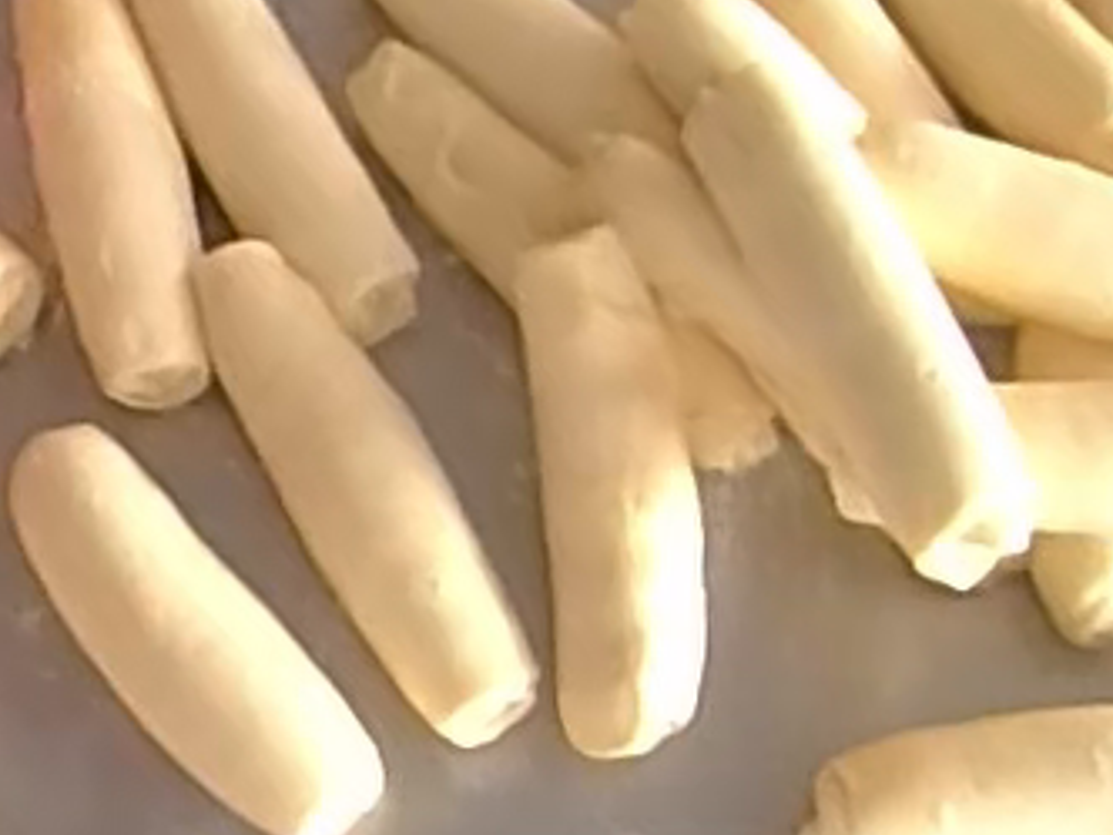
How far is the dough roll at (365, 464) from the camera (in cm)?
39.8
